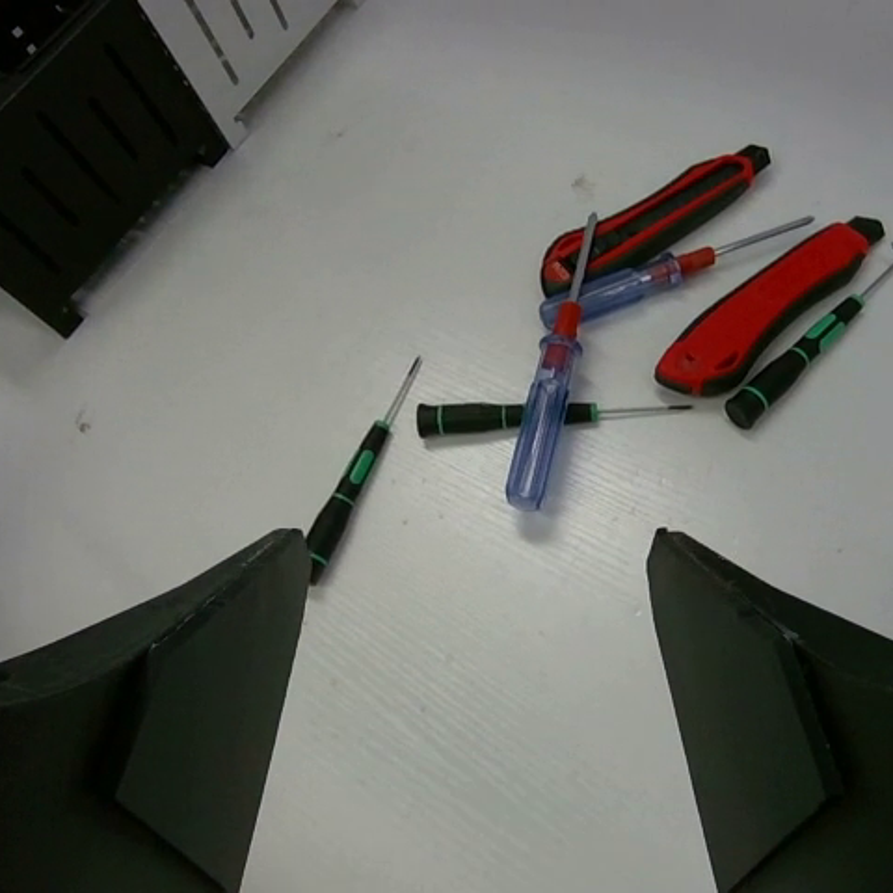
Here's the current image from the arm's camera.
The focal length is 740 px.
sideways offset of the matching black-and-green screwdriver at pixel (774,380) from fingertips: 15.0cm right
forward gripper travel left to the matching black-and-green screwdriver at pixel (774,380): 18.5cm
